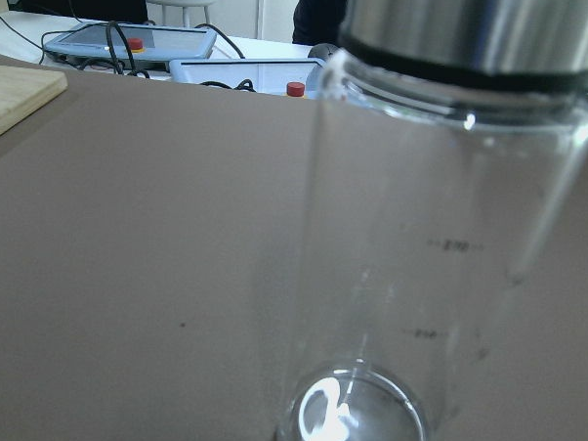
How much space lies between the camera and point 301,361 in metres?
0.21

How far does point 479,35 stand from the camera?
116mm

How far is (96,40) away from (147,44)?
99mm

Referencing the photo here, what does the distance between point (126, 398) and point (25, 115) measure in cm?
30.7

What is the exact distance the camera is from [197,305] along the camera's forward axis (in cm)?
23.0

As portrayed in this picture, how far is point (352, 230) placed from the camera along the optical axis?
23.6cm

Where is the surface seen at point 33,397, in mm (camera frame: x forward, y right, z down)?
(179, -105, 71)

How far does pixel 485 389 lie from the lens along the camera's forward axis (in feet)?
0.67

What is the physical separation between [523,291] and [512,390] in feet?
0.25

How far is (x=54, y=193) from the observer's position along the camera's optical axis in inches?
11.81

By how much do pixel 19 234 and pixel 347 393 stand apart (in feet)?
0.68

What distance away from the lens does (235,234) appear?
283 millimetres

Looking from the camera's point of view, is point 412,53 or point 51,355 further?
point 51,355

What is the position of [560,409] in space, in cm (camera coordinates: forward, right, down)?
(20.0, 11.8, 8.4)

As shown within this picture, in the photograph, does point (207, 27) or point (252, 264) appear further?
point (207, 27)

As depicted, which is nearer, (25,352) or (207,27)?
(25,352)

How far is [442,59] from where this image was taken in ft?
0.41

